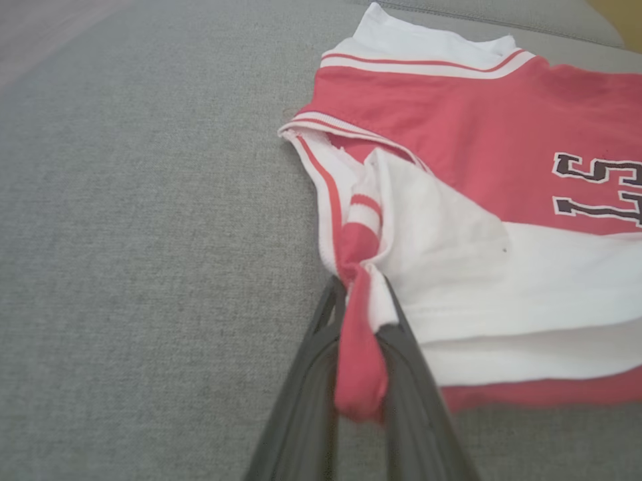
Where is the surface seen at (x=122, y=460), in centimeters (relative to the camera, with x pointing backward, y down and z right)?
(-11.3, 7.3, -6.6)

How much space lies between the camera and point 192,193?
162 mm

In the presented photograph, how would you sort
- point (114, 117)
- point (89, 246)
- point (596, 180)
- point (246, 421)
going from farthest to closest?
point (114, 117)
point (596, 180)
point (89, 246)
point (246, 421)

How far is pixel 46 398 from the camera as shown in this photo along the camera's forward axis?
0.389 ft

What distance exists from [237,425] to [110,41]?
303mm

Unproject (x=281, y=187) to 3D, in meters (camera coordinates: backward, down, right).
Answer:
(-0.164, -0.026, -0.019)

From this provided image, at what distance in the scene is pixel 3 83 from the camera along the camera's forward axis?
237 mm

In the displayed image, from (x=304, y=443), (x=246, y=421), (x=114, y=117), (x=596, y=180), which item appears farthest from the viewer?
(x=114, y=117)

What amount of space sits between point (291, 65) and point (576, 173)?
20.2 centimetres

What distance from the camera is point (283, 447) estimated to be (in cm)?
5.5

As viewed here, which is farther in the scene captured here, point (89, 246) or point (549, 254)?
point (89, 246)

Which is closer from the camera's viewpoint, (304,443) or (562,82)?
(304,443)

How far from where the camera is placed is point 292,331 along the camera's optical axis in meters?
0.131

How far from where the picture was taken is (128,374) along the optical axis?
122 millimetres

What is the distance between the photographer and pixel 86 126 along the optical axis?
0.638 ft

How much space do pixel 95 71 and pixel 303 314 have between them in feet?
0.771

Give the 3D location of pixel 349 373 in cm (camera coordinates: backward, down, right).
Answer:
(-6.9, 2.8, 0.6)

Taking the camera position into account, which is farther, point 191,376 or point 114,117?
point 114,117

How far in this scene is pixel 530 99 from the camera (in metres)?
0.205

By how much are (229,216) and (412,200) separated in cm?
8.6

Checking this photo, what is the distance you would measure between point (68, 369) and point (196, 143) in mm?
117

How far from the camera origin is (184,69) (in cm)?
23.2
